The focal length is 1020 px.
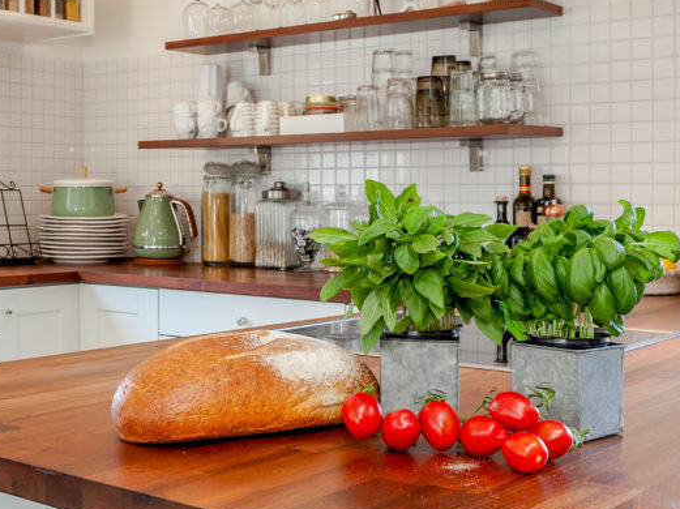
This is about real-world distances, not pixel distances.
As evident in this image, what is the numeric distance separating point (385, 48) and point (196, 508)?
2.74 meters

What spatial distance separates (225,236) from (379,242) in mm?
2714

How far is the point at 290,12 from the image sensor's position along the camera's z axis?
3.61 m

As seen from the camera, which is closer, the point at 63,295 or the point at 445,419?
the point at 445,419

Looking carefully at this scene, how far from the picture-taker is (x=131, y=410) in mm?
1089

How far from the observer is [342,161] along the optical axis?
361cm

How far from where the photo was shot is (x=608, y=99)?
2988 millimetres

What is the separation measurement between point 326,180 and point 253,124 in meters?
0.33

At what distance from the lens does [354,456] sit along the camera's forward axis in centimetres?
105

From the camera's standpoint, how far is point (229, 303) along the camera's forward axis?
3.10 metres

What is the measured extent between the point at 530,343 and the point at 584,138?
6.74 ft

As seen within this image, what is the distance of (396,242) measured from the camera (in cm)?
107

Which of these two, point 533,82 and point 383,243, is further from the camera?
point 533,82

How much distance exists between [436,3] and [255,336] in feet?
7.39

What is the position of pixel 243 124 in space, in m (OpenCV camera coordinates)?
(-0.34, -0.46, 3.63)

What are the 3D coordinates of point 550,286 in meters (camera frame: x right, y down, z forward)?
(0.22, 0.03, 1.06)

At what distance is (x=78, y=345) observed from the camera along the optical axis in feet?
11.7

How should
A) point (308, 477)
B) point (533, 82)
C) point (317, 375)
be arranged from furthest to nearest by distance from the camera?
point (533, 82) > point (317, 375) > point (308, 477)

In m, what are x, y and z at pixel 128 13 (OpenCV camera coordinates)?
(-0.89, -1.01, 4.26)

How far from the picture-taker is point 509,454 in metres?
0.98

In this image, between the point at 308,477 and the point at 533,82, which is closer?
the point at 308,477

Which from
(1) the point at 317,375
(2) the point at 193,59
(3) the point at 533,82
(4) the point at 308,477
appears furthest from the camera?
(2) the point at 193,59

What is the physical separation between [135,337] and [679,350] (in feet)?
6.76
